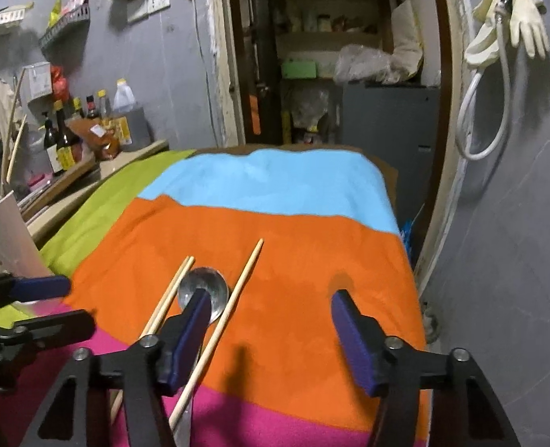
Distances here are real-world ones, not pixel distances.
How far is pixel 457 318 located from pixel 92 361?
38.60 inches

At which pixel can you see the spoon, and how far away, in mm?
[204,277], 184 mm

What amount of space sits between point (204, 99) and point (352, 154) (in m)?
0.503

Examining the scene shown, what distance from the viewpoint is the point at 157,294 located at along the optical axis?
19.2cm

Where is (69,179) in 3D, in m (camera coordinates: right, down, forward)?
(-0.472, -0.105, 0.414)

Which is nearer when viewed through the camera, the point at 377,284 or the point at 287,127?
the point at 377,284

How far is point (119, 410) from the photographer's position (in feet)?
0.335

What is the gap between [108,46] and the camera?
54.8 cm

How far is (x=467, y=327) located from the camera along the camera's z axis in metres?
0.586

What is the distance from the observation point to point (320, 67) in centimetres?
157.2

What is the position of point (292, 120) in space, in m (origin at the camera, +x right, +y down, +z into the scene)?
(0.141, -0.806, 1.806)

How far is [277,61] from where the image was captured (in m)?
1.285

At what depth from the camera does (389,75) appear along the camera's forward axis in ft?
2.789

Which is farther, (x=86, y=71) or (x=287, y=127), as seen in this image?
(x=287, y=127)

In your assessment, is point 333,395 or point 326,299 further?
point 326,299

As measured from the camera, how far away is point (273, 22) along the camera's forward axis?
1112 millimetres

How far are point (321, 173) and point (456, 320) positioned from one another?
2.611 feet

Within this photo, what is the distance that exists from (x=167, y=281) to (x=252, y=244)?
8.8 centimetres
